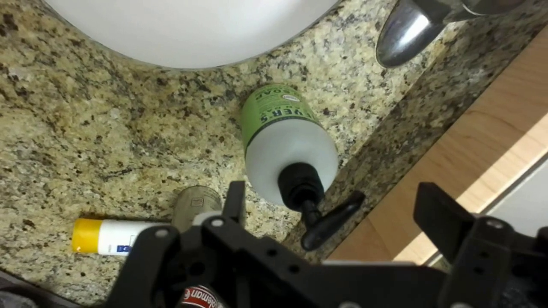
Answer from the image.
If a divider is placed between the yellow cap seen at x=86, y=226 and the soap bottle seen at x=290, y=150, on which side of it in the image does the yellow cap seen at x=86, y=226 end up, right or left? left
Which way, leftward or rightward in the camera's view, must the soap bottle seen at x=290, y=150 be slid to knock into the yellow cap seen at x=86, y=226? leftward
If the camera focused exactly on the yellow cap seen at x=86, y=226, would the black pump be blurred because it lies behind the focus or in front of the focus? in front of the focus
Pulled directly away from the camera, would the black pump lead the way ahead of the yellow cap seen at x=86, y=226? no
